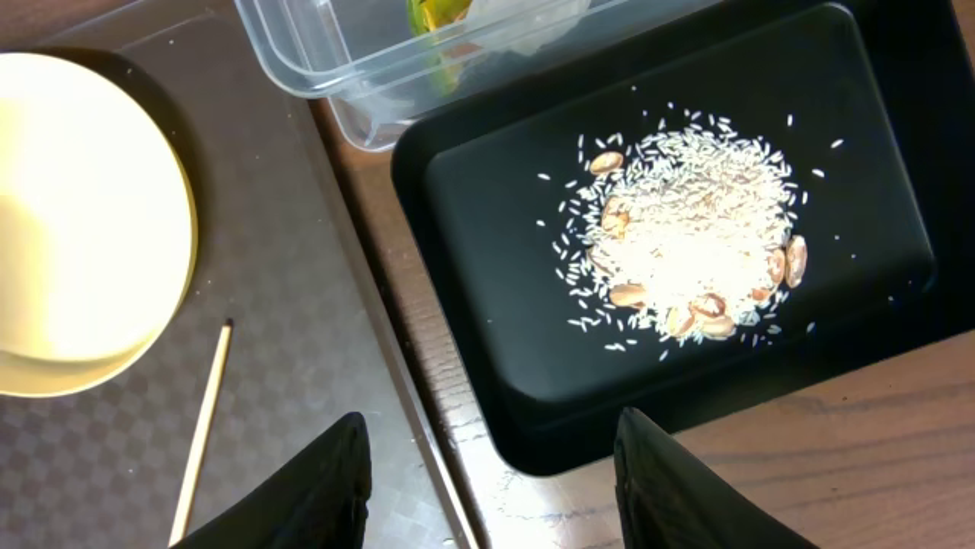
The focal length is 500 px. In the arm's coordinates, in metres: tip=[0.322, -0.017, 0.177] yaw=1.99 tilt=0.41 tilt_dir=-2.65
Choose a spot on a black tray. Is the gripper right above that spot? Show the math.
Black tray: at (503, 397)
Spot straight below the gripper: (495, 327)
Gap right in the image ≈ 0.005 m
Gap up in the image ≈ -0.041 m
Image right, in the arm's axes = (cos(yaw), sin(yaw)) = (cos(1.99), sin(1.99)) = (-0.407, 0.913)
Image up, in the arm's axes = (-sin(yaw), cos(yaw)) = (-0.913, -0.407)
Move = gap right · image right + gap up · image up = 0.005 · (-0.407, 0.913) + (-0.041) · (-0.913, -0.407) = (0.035, 0.021) m
Goal = tip + move = (0.322, -0.017) + (0.035, 0.021) = (0.357, 0.004) m
Distance to move = √(0.035² + 0.021²) = 0.041 m
Lined up (within 0.02 m)? 0.041 ≥ 0.02, so no
